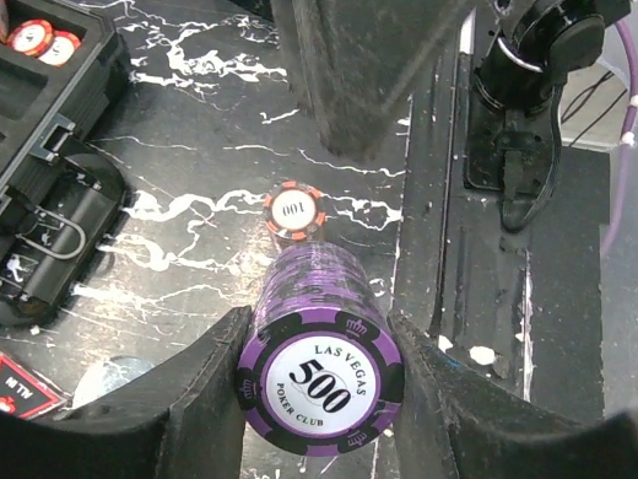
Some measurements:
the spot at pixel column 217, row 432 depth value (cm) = 9
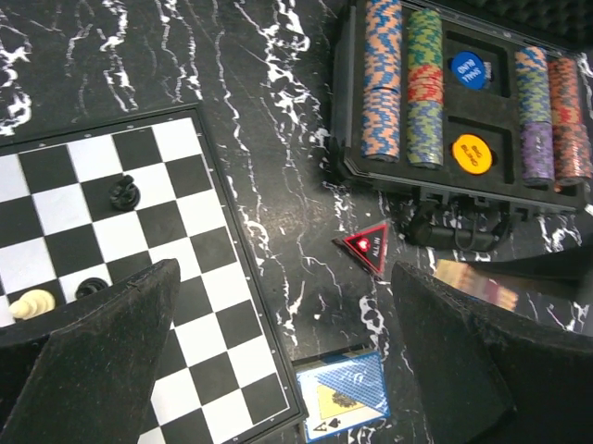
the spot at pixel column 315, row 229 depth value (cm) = 39
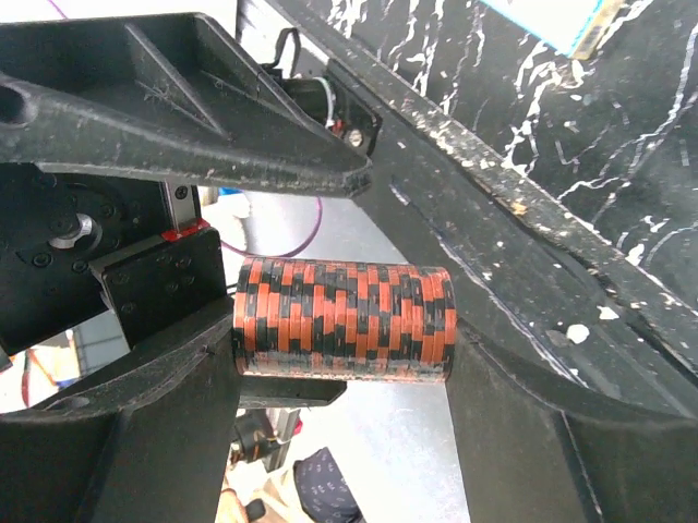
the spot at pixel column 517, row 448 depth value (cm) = 8
